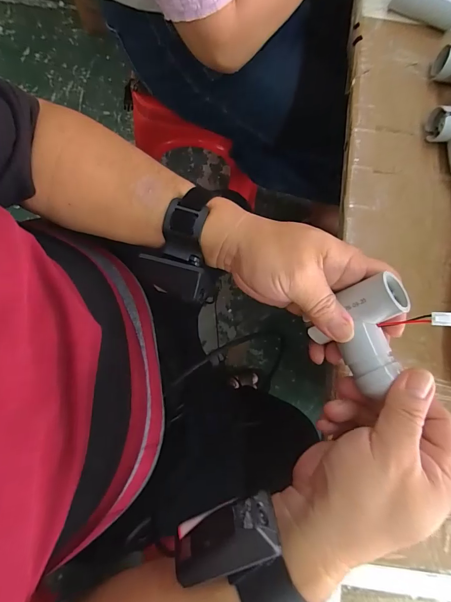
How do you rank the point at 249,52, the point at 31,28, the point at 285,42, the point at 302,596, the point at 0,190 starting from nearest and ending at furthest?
the point at 302,596, the point at 0,190, the point at 249,52, the point at 285,42, the point at 31,28

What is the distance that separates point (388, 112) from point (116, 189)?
0.306 metres

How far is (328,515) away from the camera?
21.9 centimetres

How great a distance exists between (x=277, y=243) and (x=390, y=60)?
30.1 centimetres

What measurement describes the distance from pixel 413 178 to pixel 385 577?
367mm

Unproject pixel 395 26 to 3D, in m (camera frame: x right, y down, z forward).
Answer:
(0.204, -0.331, 0.385)

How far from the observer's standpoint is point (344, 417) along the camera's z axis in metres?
0.263

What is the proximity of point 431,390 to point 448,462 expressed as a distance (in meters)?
0.044

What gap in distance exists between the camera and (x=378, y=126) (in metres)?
0.358

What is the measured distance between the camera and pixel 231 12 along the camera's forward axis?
318 mm

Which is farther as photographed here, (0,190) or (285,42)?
(285,42)

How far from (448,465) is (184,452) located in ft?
1.132

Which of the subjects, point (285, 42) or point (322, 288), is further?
point (285, 42)

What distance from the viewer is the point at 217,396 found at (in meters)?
0.531

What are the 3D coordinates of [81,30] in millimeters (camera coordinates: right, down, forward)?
(-534, -1003, 1153)

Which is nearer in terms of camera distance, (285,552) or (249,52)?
(285,552)

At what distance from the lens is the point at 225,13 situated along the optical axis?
31.5 centimetres

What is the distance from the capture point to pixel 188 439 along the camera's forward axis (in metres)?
0.499

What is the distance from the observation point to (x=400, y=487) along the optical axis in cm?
20.7

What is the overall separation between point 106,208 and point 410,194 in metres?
0.307

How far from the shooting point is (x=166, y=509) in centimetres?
44.7

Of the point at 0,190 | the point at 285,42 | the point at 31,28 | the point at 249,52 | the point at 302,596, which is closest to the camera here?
the point at 302,596

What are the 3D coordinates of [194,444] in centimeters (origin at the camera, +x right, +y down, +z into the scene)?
(-4.4, 19.7, 49.6)
